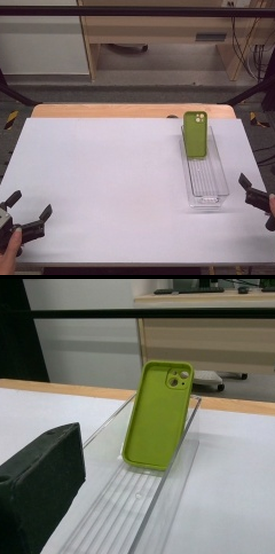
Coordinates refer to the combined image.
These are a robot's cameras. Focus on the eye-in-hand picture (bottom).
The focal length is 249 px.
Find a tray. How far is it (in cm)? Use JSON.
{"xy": [131, 508], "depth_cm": 27.1}
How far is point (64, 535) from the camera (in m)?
0.24
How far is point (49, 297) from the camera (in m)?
1.53
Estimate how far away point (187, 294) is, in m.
1.43
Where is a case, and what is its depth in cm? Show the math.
Position in the image: (159, 416)
Endpoints: (146, 467), (172, 361)
Apparent span = sqrt((172 - 146)^2 + (467 - 361)^2) = 109 px
Physical span: about 15.3 cm
Depth = focal length * physical span / apparent span = 249 * 15.3 / 109 = 35.0 cm
